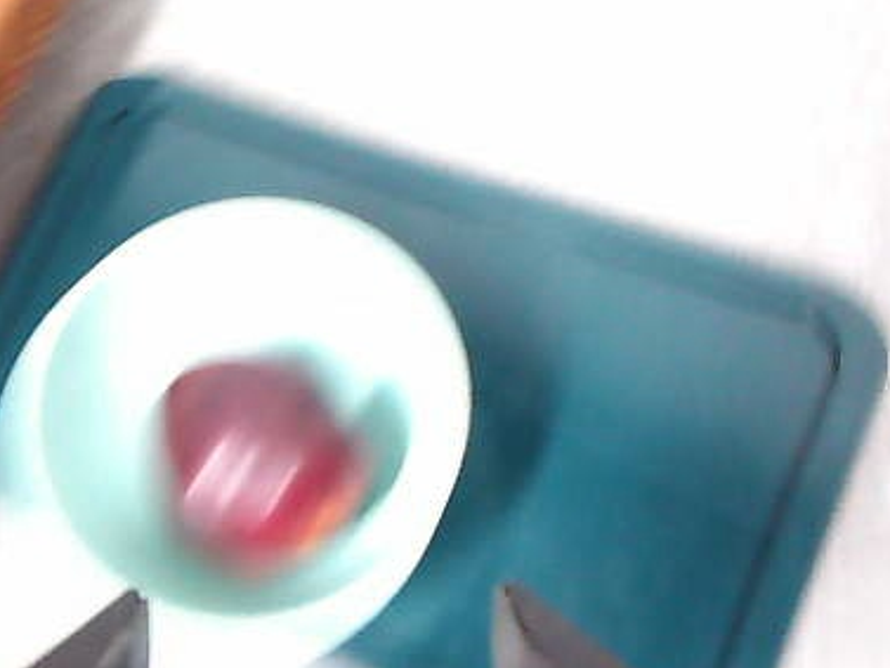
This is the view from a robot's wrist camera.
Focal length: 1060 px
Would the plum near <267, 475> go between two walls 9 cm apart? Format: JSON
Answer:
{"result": true}
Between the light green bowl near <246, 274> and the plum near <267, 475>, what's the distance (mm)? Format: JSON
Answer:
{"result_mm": 67}
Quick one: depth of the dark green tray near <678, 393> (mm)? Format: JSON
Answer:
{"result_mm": 309}
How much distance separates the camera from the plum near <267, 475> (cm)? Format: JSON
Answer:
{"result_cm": 27.1}
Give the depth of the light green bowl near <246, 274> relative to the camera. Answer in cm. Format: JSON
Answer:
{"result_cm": 31.0}
